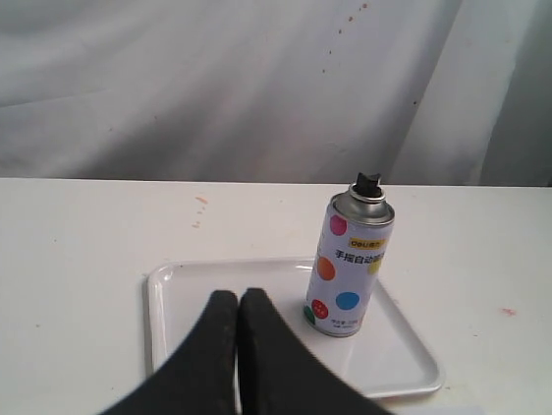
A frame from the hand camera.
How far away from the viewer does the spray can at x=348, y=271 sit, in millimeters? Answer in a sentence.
The spray can at x=348, y=271 sits 446 millimeters from the camera.
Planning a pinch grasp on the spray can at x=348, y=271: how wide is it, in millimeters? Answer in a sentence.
The spray can at x=348, y=271 is approximately 60 millimeters in width.
